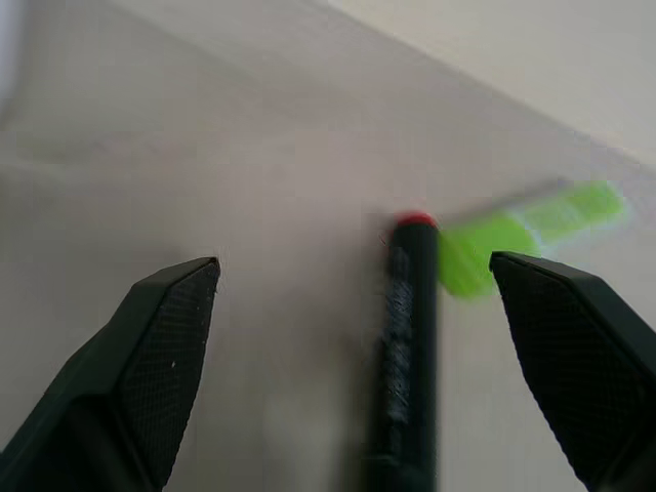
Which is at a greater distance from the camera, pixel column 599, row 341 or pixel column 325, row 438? Pixel column 325, row 438
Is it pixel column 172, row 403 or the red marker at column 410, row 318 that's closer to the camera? Pixel column 172, row 403
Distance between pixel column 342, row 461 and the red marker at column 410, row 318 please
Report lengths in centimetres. Roughly 4.5 centimetres
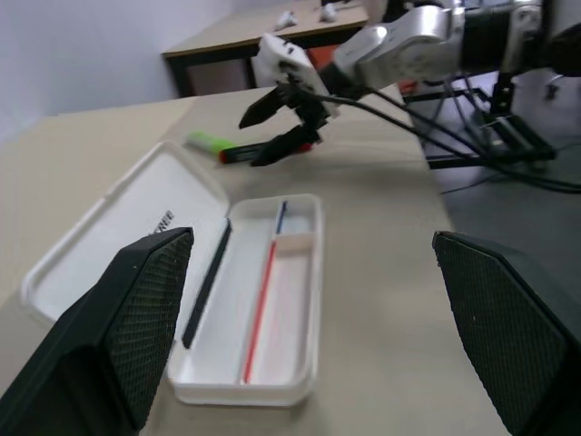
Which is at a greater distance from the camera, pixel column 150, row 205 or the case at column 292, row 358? Pixel column 150, row 205
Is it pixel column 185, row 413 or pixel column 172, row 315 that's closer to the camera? Pixel column 172, row 315
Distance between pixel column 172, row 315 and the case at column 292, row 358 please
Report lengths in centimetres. Roughly 15.1 centimetres
